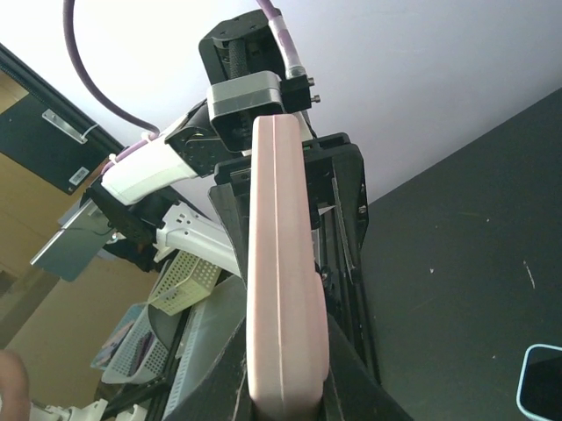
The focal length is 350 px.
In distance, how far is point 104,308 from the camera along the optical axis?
3.037 m

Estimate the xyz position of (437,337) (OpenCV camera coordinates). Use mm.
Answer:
(213, 167, 453)

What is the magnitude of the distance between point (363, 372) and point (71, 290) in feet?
11.834

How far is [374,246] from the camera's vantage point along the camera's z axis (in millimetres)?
661

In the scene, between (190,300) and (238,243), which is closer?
(238,243)

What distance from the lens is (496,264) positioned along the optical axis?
0.462m

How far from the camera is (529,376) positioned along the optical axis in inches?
13.71

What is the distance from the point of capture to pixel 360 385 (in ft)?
0.190

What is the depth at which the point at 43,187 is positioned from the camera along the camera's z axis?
3390mm

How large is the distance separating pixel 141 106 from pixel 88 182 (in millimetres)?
266

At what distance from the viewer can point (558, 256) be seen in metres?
0.414

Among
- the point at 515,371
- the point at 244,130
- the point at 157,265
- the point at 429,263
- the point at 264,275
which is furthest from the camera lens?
the point at 157,265

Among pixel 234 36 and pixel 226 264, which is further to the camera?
pixel 226 264

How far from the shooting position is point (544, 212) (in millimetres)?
462

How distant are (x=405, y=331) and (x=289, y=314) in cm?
48.3

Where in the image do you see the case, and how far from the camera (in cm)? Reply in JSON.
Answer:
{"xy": [279, 263], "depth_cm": 8.0}

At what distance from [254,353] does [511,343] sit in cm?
43.6

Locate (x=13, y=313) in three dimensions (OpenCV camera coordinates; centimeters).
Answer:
(-220.4, 85.3, 283.9)
